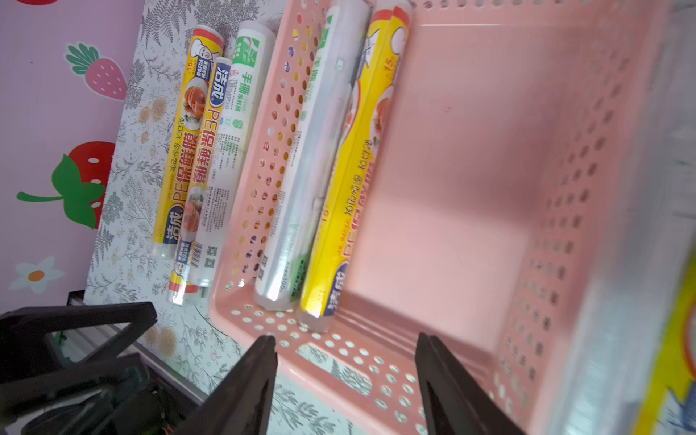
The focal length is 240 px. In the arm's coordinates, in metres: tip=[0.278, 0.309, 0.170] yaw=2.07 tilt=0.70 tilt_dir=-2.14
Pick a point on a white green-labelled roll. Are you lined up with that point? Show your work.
White green-labelled roll: at (250, 53)
Going straight down, the gripper lands at: (406, 290)
Gap right in the picture ~ -0.173 m
Gap up in the picture ~ 0.259 m
Picture right, in the arm's axes = (cos(yaw), sin(yaw)) = (cos(2.07), sin(2.07)) = (-0.479, 0.878)
Picture up, in the arm's axes = (-sin(yaw), cos(yaw)) = (-0.878, -0.479)
Move = gap right * picture right + gap up * picture up = -0.173 * (-0.479, 0.878) + 0.259 * (-0.878, -0.479) = (-0.145, -0.276) m
New position = tip + move = (0.278, 0.309) + (-0.145, -0.276) = (0.133, 0.033) m
Distance to move = sqrt((-0.145)**2 + (-0.276)**2) = 0.312 m
Lined up (within 0.02 m)? 0.312 >= 0.02, so no
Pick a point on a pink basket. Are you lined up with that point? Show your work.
Pink basket: at (525, 77)
Going straight down, the gripper lands at: (406, 290)
Gap right in the picture ~ 0.112 m
Gap up in the picture ~ 0.180 m
Picture right, in the arm's axes = (cos(yaw), sin(yaw)) = (cos(2.07), sin(2.07)) = (-0.479, 0.878)
Picture up, in the arm's axes = (-sin(yaw), cos(yaw)) = (-0.878, -0.479)
Move = gap right * picture right + gap up * picture up = 0.112 * (-0.479, 0.878) + 0.180 * (-0.878, -0.479) = (-0.212, 0.012) m
New position = tip + move = (0.278, 0.309) + (-0.212, 0.012) = (0.066, 0.321) m
Distance to move = sqrt((-0.212)**2 + 0.012**2) = 0.212 m
Lined up (within 0.02 m)? 0.212 >= 0.02, so no
